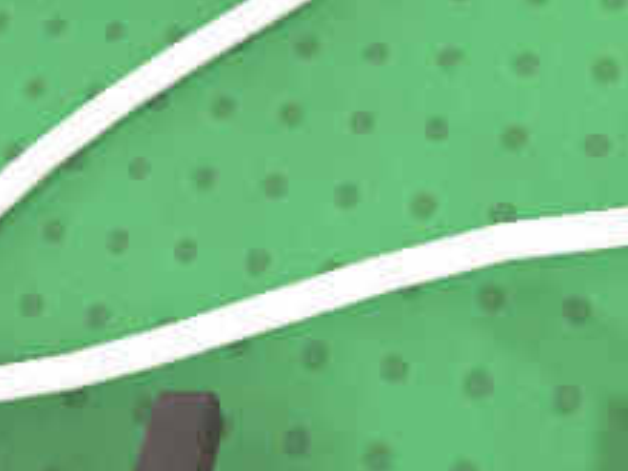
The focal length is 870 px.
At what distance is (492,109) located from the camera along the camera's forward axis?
16.0 centimetres

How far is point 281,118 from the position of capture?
0.173 metres

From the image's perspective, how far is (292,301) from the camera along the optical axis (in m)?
0.157

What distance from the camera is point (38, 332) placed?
0.585ft

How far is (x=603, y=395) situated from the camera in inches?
5.63

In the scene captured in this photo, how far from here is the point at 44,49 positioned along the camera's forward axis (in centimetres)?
19.4
